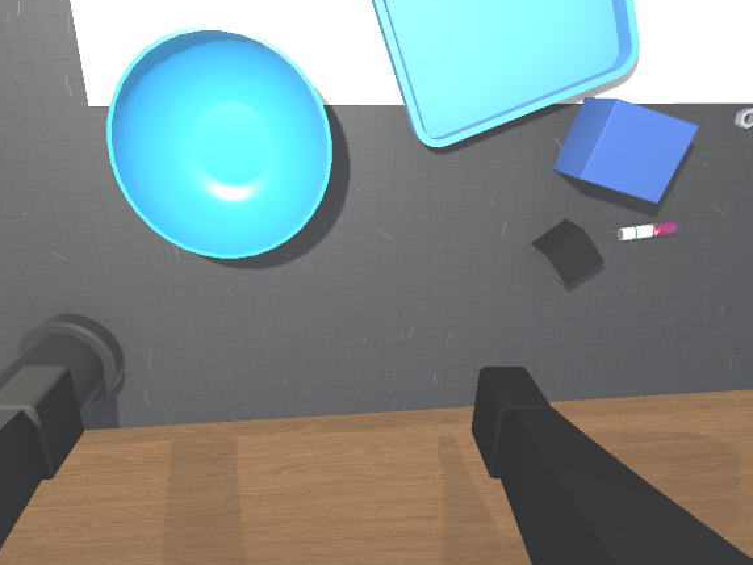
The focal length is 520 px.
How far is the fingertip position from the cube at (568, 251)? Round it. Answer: Around 37 centimetres
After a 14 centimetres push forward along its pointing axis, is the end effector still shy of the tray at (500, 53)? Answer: Yep
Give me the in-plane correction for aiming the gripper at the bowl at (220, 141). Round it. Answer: Left 7 centimetres, then up 1 centimetre
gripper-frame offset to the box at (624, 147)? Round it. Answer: Right 22 centimetres, then up 1 centimetre, then forward 29 centimetres
